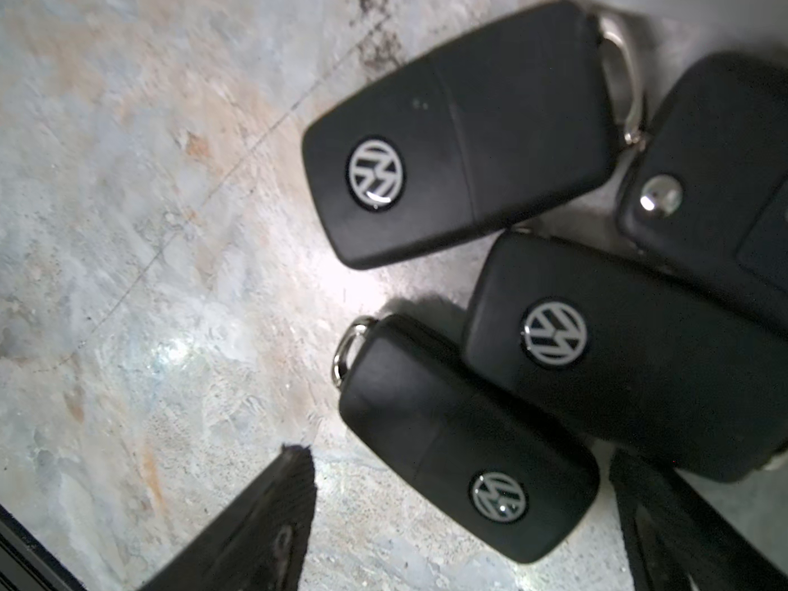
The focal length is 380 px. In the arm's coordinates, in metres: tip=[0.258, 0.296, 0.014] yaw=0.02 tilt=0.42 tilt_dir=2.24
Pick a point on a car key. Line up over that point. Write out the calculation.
Car key: pixel (470, 442)
Spot straight below the gripper: (453, 519)
Offset right in the image ~ 0.004 m
Offset up in the image ~ 0.022 m
Image right, in the arm's axes = (cos(yaw), sin(yaw)) = (cos(0.02), sin(0.02)) = (1.000, 0.020)
Image up, in the arm's axes = (-sin(yaw), cos(yaw)) = (-0.020, 1.000)
Move = offset right * image right + offset up * image up = 0.004 * (1.000, 0.020) + 0.022 * (-0.020, 1.000) = (0.004, 0.022) m
Goal = tip + move = (0.258, 0.296) + (0.004, 0.022) = (0.262, 0.318) m
Distance to move = sqrt(0.004**2 + 0.022**2) = 0.022 m
Lined up before moving (within 0.02 m)? 0.022 >= 0.02, so no
